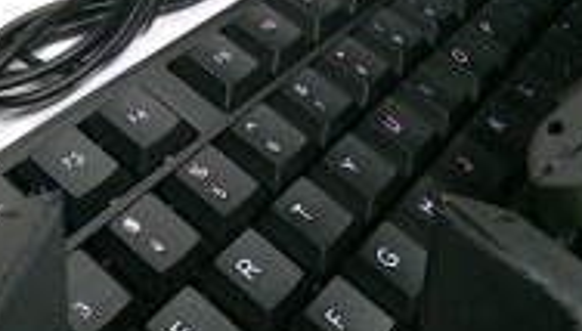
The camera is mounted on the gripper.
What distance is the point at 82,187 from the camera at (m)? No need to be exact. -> It's roughly 0.13 m from the lens.
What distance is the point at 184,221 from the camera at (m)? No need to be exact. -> It's roughly 0.13 m from the lens.
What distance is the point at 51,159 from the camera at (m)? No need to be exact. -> It's roughly 0.13 m from the lens.
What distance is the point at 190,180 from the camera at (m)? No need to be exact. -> It's roughly 0.14 m from the lens.
